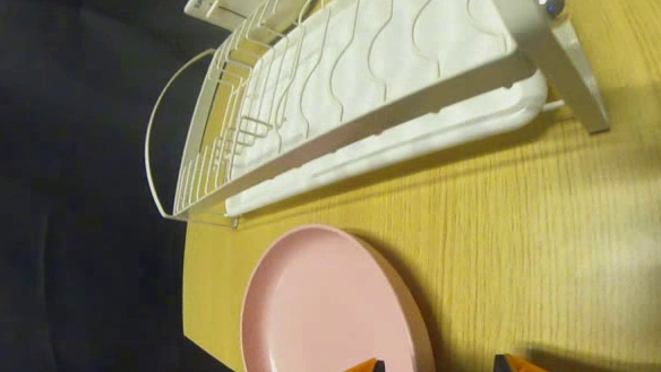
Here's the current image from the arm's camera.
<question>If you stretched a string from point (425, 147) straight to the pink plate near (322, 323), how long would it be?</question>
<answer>16.6 cm</answer>
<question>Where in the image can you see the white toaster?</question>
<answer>I'd need a view that shows the white toaster, and this one doesn't.</answer>
